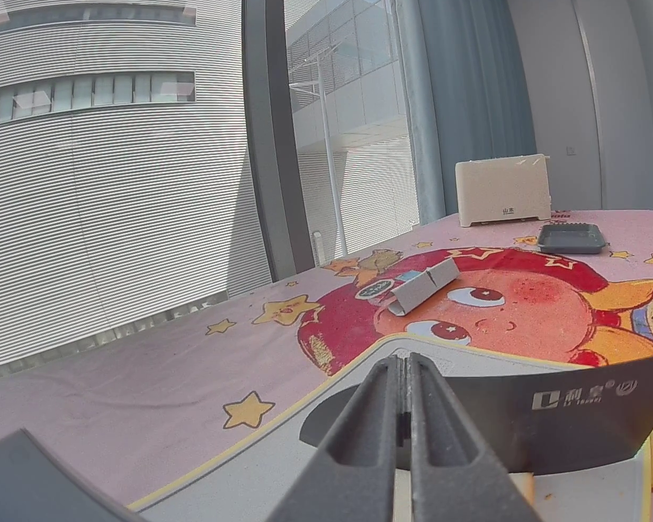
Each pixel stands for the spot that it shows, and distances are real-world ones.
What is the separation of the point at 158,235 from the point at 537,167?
949 mm

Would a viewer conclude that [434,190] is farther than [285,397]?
Yes

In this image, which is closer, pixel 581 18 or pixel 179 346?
pixel 179 346

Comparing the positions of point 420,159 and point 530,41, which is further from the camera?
point 530,41

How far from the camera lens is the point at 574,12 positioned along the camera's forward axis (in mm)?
1205

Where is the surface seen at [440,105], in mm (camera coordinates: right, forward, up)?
(430, 914, 610)

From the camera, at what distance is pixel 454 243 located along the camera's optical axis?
0.48 m

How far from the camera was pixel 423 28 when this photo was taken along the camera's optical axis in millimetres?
831

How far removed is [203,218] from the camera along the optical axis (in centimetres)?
75.6

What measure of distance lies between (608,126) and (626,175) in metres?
0.48

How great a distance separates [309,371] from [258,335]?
0.302 feet

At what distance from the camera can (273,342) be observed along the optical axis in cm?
27.6

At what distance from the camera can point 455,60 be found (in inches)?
33.85

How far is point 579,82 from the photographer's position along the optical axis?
1473 mm

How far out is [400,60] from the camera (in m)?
0.92

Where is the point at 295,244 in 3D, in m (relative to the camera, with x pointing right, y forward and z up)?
(-0.082, 0.749, 0.044)

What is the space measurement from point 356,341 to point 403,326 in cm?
4.6
